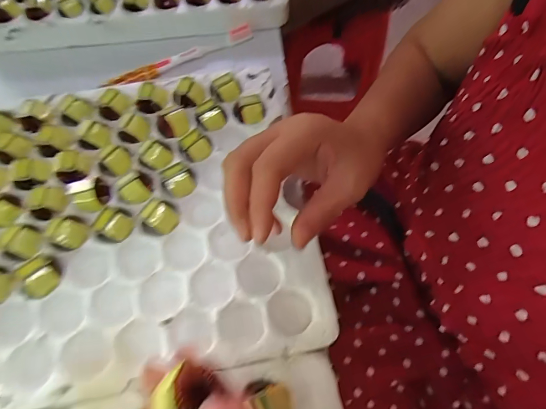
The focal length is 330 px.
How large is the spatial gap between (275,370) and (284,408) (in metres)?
0.024

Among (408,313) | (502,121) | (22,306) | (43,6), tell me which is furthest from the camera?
(43,6)

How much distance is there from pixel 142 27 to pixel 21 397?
0.389 metres

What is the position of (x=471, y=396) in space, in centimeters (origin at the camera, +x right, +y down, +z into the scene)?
(20.1, 19.5, 33.9)

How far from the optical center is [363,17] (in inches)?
33.33

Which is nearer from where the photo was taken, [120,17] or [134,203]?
[134,203]

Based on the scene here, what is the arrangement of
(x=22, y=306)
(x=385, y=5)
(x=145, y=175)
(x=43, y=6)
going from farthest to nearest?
(x=385, y=5) > (x=43, y=6) > (x=145, y=175) > (x=22, y=306)

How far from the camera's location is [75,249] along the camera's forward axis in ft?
0.908

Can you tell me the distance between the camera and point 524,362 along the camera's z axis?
0.212 metres

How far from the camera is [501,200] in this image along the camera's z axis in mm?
229

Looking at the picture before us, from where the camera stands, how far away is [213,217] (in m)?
0.310

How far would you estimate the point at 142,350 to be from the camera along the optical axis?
25.0cm

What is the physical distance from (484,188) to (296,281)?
0.156 m

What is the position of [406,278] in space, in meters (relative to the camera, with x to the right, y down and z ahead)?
(0.140, 0.078, 0.351)

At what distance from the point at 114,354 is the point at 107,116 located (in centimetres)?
22.2

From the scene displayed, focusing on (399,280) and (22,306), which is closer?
(22,306)

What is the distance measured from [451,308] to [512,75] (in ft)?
0.568

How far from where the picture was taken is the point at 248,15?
15.73 inches

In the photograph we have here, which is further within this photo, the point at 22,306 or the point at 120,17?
the point at 120,17

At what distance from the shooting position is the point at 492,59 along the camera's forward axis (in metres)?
0.236

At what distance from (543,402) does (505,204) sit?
0.409 feet

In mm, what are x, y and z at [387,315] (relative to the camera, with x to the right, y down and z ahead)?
(125, 123, 368)

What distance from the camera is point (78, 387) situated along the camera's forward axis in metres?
0.233
